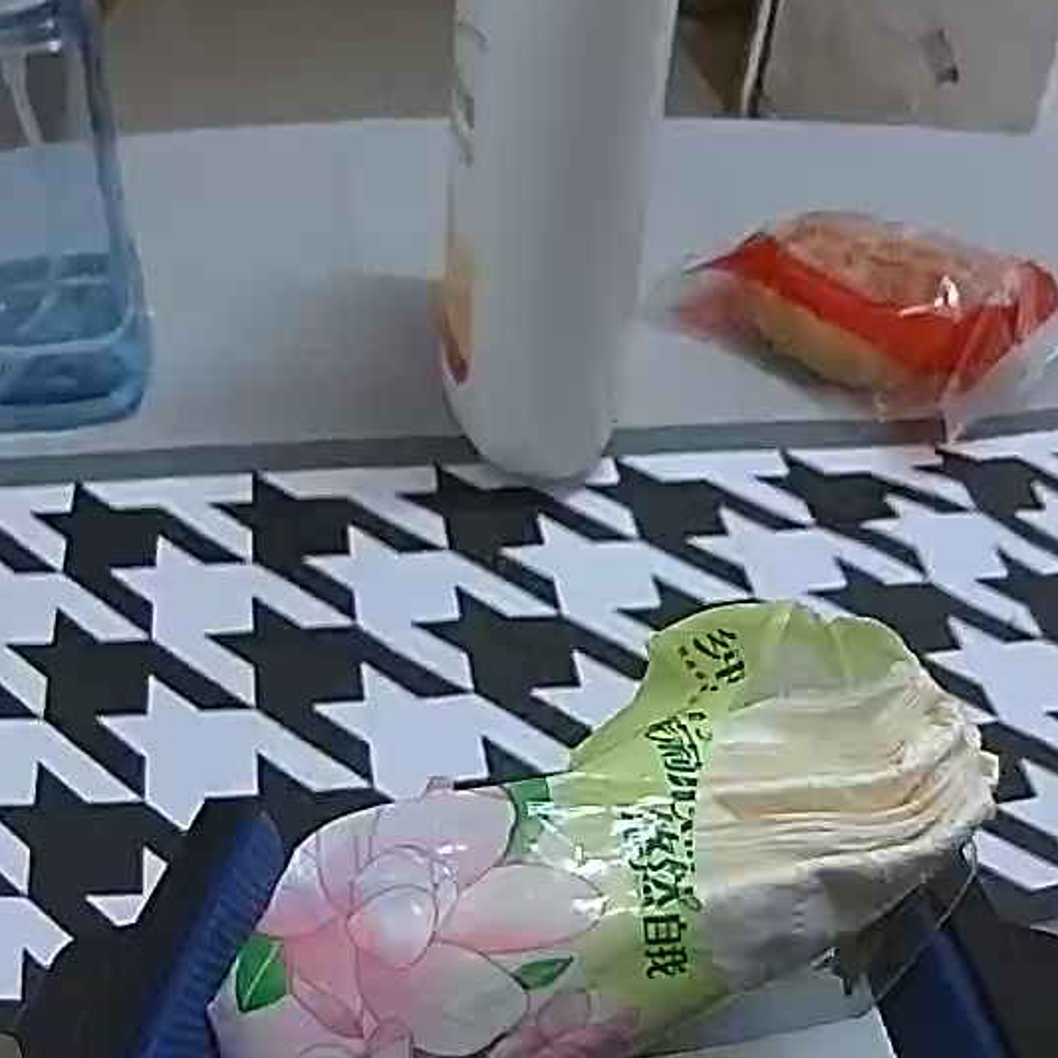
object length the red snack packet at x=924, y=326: 8.4 centimetres
